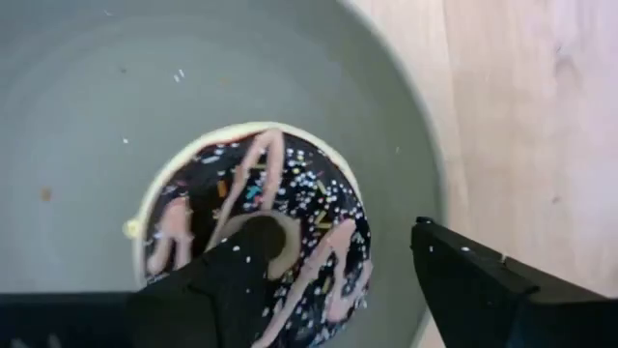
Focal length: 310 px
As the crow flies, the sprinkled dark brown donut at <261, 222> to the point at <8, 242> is 106 mm.
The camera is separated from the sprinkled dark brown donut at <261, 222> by 99 mm.
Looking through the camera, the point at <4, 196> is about 120 mm away.
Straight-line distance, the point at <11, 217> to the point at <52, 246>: 18 mm.
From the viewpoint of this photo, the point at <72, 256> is 126 mm away.
